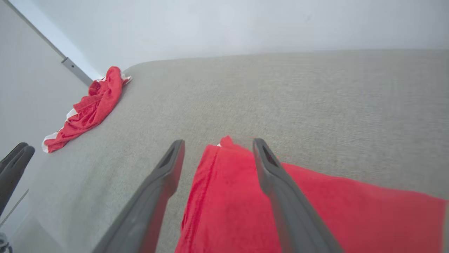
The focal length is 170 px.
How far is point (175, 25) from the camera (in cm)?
57.3
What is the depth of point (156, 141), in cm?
30.5
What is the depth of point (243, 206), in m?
0.175
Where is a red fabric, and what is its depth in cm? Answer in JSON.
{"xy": [236, 230], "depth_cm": 16.6}
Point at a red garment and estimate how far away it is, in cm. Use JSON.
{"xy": [91, 111], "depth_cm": 41.1}
